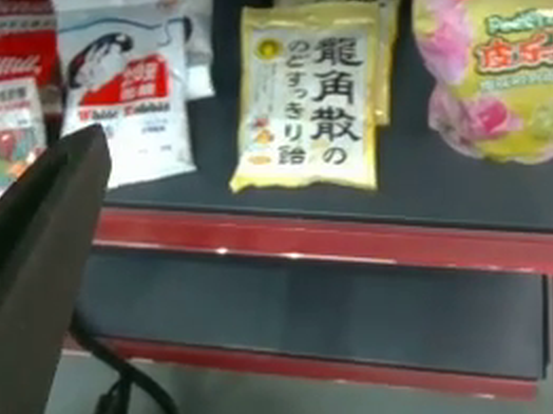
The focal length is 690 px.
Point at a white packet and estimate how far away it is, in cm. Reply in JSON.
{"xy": [121, 11], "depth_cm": 67.0}
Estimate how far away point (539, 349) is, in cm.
94.5
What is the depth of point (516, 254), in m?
0.602
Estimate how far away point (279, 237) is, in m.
0.629
